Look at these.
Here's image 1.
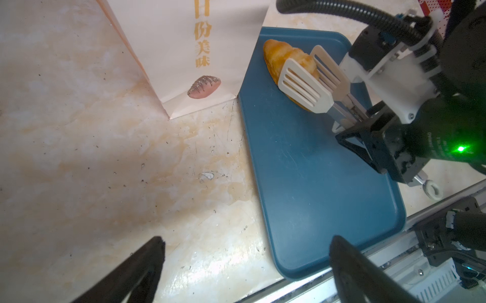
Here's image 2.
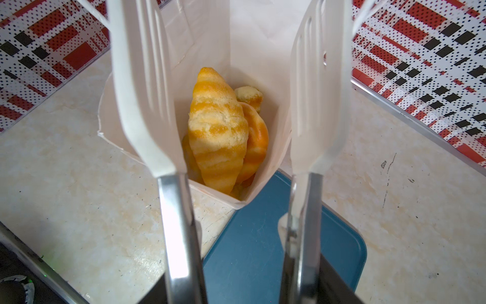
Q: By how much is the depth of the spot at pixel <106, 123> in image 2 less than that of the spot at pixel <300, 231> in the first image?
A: 0.135 meters
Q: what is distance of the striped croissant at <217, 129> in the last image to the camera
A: 0.171 meters
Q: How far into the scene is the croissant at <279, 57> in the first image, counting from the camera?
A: 0.253 meters
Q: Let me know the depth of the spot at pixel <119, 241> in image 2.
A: 0.323 meters
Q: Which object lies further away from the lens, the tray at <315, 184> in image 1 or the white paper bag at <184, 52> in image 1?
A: the tray
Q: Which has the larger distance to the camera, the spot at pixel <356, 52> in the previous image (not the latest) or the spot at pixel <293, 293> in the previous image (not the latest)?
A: the spot at pixel <293, 293> in the previous image (not the latest)
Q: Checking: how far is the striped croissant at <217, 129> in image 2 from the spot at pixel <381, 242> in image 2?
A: 0.439 meters
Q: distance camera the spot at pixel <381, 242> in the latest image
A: 0.373 meters
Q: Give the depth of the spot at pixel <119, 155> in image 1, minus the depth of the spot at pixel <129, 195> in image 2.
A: -0.132 meters
